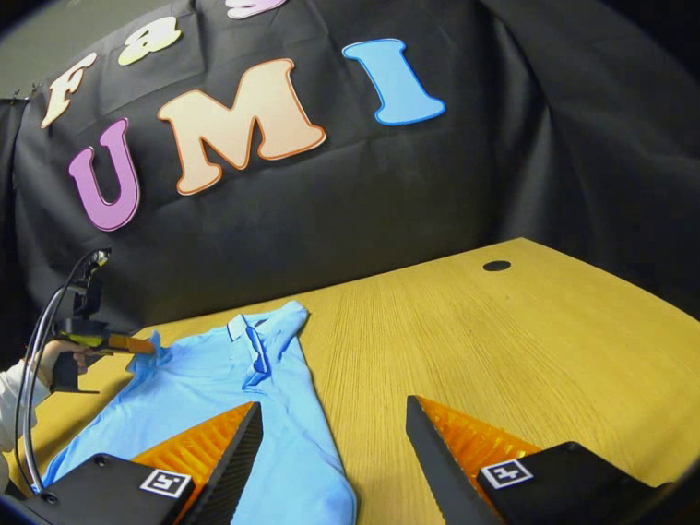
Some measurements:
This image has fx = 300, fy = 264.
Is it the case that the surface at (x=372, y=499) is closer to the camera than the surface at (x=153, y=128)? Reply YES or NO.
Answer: YES
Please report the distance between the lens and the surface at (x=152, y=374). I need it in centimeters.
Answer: 40.0 centimetres
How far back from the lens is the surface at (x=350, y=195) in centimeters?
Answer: 64.0 centimetres
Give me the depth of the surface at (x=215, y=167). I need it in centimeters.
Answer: 60.3 centimetres
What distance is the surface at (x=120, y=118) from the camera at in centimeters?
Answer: 52.2 centimetres
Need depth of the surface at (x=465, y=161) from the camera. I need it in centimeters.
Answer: 62.0 centimetres
